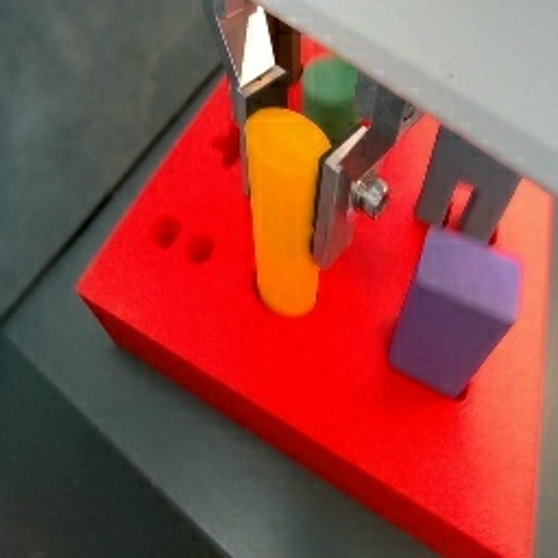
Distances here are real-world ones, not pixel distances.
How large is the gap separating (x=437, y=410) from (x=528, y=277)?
0.251ft

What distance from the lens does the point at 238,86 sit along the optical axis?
0.444 feet

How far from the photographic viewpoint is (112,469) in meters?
0.18

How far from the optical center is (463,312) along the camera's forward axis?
0.12m

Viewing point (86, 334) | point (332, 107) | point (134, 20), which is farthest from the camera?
point (134, 20)

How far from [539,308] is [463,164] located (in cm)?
6.5

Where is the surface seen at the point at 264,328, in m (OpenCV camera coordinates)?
(-0.004, 0.018, 0.174)

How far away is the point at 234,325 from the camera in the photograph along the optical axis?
17.5cm

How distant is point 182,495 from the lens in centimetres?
18.5

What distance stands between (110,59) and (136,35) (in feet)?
0.10

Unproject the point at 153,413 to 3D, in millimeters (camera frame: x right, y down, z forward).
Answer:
(-72, 60, 207)

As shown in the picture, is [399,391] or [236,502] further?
[236,502]

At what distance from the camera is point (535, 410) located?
14.5cm

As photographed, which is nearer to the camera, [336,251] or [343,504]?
[336,251]

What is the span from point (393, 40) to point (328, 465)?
141 millimetres

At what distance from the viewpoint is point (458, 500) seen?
0.438 feet

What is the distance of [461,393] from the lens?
0.15m

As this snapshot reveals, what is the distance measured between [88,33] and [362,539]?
0.34 metres

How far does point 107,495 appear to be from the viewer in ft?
0.51

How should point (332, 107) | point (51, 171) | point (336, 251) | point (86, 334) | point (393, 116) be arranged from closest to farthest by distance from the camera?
point (393, 116), point (336, 251), point (332, 107), point (86, 334), point (51, 171)

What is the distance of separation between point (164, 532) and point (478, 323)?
0.490 ft

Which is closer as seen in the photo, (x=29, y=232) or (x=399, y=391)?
(x=399, y=391)

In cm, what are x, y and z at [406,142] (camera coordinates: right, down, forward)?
(8.8, -6.8, 22.2)
